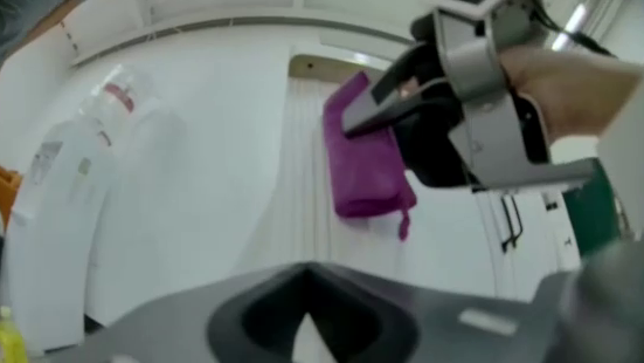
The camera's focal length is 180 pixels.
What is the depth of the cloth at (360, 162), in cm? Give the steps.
True span ~ 6.3 cm
Endpoints: (330, 173), (399, 150)
Span in pixels = sqrt((399 - 330)**2 + (173 - 150)**2) = 73 px
Depth = focal length * true span / span in pixels = 180 * 6.3 / 73 = 15.5 cm
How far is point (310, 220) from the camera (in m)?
0.15
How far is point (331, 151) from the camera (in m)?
0.17
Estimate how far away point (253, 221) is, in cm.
62.3
